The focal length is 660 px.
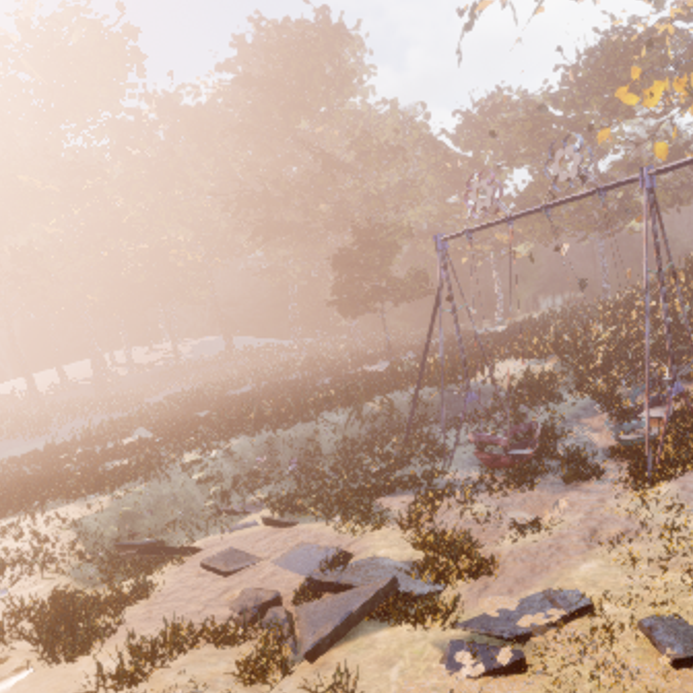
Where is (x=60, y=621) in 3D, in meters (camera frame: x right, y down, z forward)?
(-4.95, 4.81, 11.06)

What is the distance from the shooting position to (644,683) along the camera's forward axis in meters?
6.82

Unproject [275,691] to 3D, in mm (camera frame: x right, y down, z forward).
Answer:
(-953, 4661, 8349)

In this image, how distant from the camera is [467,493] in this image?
1464 cm

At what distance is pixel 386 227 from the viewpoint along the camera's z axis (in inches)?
1765

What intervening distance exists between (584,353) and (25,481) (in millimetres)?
22131

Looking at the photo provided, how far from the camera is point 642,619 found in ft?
26.2

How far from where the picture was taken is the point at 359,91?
59983 millimetres

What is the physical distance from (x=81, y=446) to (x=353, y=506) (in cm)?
2118

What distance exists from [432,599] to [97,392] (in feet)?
214

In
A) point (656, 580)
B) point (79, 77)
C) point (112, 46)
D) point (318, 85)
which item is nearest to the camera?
point (656, 580)

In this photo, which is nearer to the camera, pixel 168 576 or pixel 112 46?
pixel 168 576

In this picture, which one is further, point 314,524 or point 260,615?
point 314,524

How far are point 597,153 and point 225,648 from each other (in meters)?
56.6

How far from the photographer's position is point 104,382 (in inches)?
2717

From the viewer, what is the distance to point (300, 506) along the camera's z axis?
16.8 meters

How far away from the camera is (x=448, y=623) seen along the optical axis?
9.22m

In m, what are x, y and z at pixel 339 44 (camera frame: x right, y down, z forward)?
(-0.42, -23.07, 55.47)

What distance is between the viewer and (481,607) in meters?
9.49

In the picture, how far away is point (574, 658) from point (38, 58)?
224 feet

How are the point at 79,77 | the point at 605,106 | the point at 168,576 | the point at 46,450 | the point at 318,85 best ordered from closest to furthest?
the point at 168,576 < the point at 46,450 < the point at 605,106 < the point at 318,85 < the point at 79,77

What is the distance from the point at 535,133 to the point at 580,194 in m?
41.5

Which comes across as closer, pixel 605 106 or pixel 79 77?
pixel 605 106
